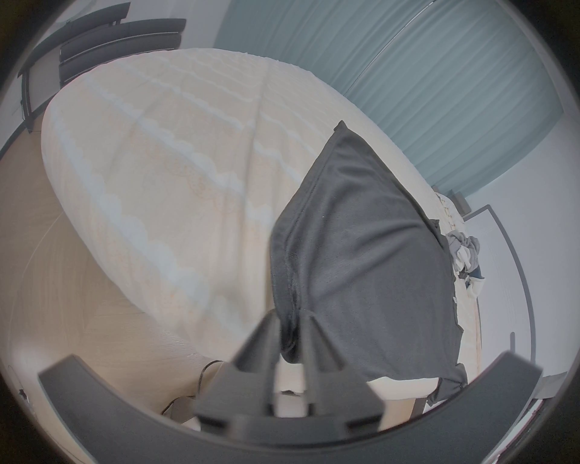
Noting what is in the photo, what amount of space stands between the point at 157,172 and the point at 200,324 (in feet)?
0.38

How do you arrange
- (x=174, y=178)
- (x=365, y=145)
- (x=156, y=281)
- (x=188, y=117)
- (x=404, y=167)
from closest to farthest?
(x=156, y=281), (x=174, y=178), (x=188, y=117), (x=365, y=145), (x=404, y=167)

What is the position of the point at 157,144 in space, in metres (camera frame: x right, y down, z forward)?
(-0.117, -0.077, 0.101)

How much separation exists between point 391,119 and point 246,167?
1.65 meters

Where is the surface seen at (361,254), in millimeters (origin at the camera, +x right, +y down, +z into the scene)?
(79, 24, 162)

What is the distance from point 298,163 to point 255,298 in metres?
0.15

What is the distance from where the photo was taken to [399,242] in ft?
0.70

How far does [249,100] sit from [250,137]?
0.12 m

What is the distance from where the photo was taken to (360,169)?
0.834ft

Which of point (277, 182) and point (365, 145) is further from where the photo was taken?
point (365, 145)

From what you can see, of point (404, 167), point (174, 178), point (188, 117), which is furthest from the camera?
point (404, 167)

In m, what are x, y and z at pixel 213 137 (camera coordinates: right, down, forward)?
(-0.076, -0.095, 0.133)

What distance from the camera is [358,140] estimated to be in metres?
0.30

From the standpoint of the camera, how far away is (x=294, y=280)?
0.12 metres

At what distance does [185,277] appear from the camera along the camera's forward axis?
0.08 m

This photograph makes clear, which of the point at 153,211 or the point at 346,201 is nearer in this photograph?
the point at 153,211

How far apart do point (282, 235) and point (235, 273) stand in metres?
0.05

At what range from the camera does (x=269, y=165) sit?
0.15 meters

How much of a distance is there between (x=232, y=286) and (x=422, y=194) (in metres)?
0.84

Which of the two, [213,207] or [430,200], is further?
[430,200]

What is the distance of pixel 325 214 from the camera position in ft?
0.54

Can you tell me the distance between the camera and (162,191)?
92 millimetres

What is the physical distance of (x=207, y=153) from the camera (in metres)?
0.12
